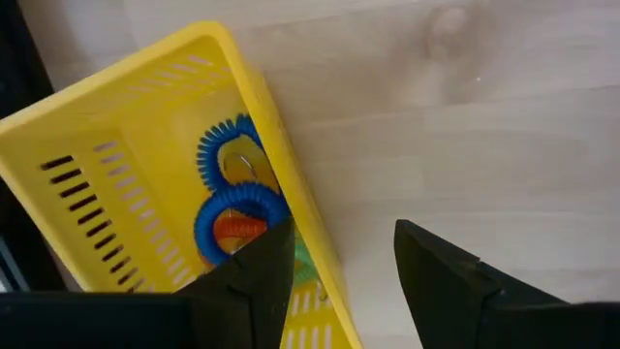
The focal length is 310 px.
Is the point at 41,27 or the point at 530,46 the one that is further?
the point at 41,27

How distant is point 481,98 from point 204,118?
14.2cm

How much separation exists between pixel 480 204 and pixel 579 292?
0.082 metres

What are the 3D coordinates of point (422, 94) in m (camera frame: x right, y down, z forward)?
(0.054, -0.040, 0.152)

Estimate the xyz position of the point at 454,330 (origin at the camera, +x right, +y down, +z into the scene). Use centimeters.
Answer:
(3.1, 3.4, 6.8)

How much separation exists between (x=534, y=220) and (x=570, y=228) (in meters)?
0.019

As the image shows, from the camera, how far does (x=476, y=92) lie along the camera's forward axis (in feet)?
0.486

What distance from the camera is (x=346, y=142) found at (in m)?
0.166

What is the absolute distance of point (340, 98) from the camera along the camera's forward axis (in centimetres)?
15.8

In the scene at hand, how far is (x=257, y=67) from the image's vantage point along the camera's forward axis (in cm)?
15.9

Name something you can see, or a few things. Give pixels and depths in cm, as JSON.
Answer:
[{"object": "yellow slotted basket", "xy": [127, 166], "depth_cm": 18.2}]

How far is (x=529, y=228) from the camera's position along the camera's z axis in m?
0.168

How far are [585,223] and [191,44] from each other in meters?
0.207

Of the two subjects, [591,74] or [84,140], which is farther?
[84,140]

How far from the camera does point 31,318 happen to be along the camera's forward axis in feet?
0.118

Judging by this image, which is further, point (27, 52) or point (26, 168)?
point (27, 52)

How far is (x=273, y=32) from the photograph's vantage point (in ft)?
0.499

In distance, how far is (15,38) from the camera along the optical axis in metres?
0.155
